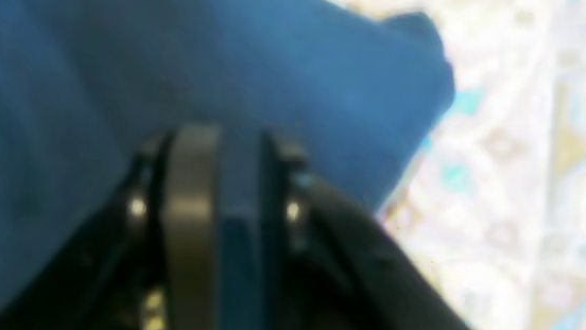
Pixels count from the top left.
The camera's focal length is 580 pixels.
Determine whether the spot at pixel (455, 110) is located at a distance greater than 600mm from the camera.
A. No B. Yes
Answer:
A
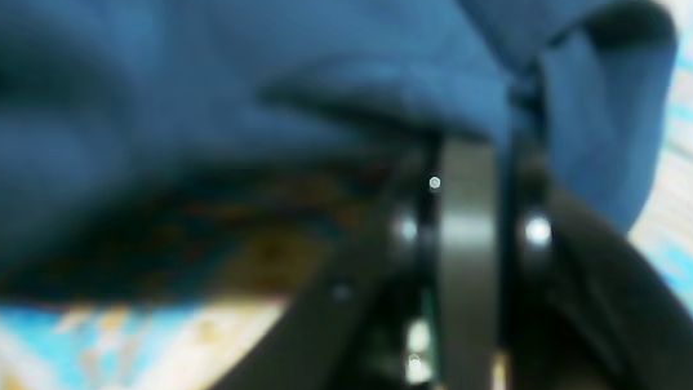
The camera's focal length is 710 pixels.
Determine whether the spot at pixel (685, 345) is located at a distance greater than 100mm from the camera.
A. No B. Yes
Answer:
A
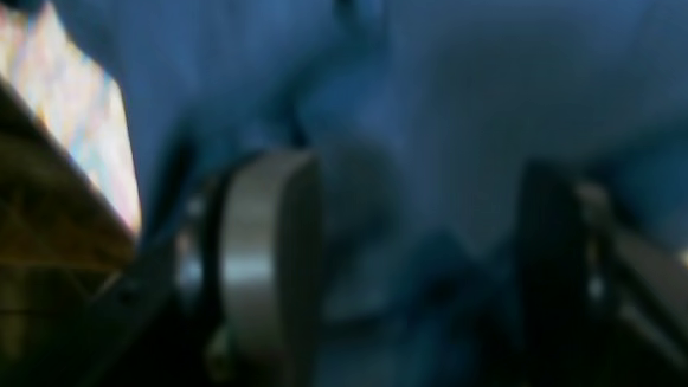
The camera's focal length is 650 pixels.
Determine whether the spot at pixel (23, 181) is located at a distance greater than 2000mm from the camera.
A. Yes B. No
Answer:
B
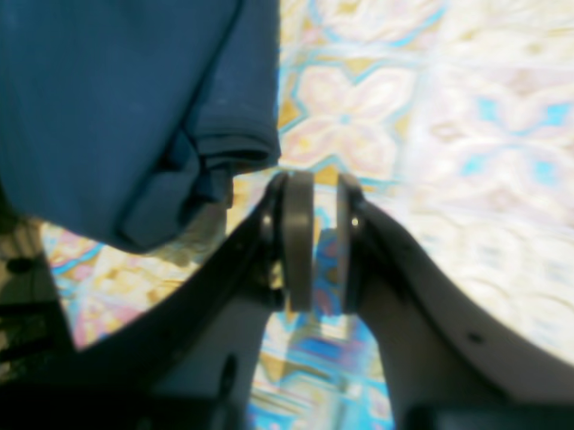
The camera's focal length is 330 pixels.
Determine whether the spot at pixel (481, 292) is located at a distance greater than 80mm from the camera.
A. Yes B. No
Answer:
A
